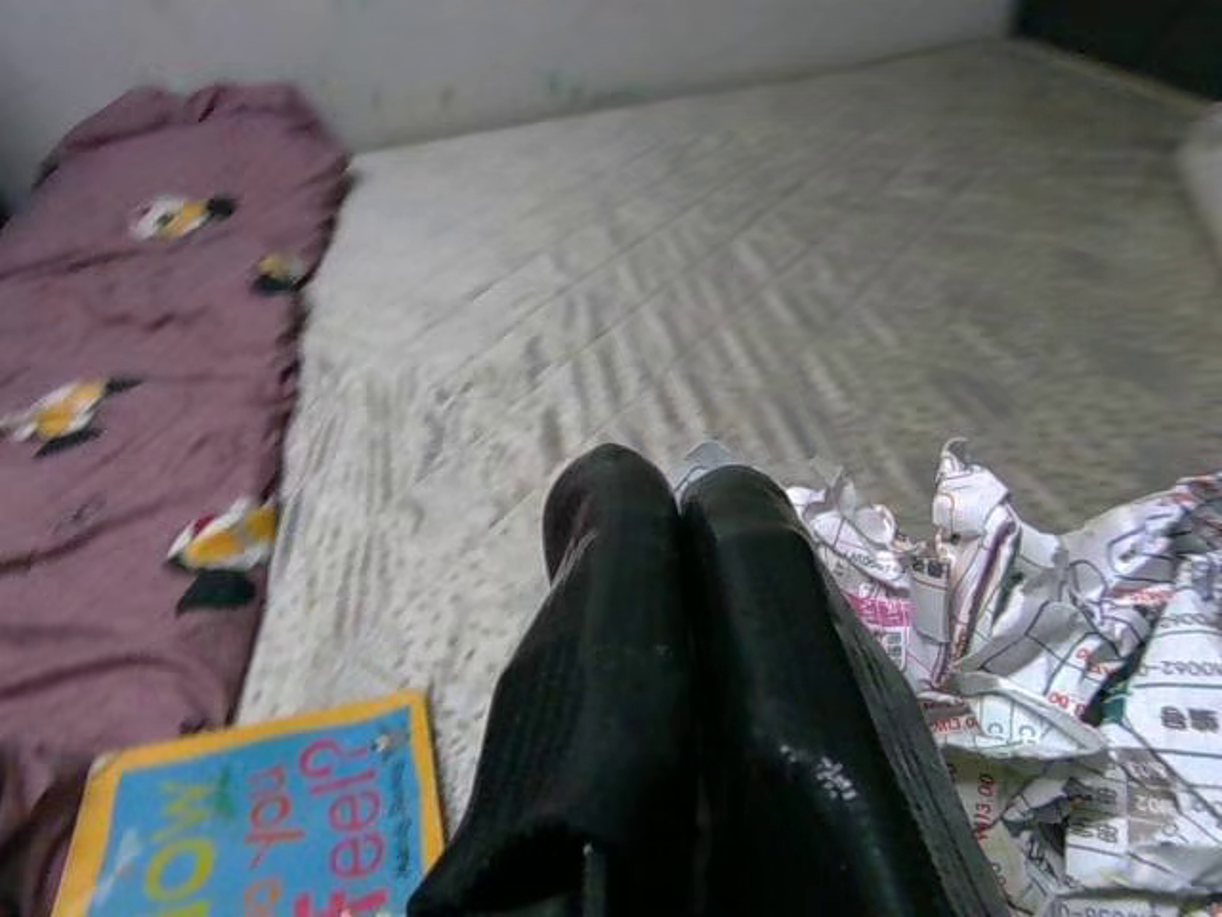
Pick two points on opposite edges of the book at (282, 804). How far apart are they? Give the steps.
Real size ~ 18.7 cm
Edge pixels: (83, 804), (438, 804)
Apparent size = 438 - 83 = 355 px
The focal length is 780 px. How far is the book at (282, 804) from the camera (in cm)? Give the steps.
Distance = focal length * real size / apparent size = 780 * 18.7 / 355 = 41.1 cm
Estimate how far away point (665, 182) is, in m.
1.06
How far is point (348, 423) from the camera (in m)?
0.71
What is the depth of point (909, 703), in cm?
6.9
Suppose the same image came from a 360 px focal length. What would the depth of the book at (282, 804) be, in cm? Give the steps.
Distance = focal length * real size / apparent size = 360 * 18.7 / 355 = 19.0 cm
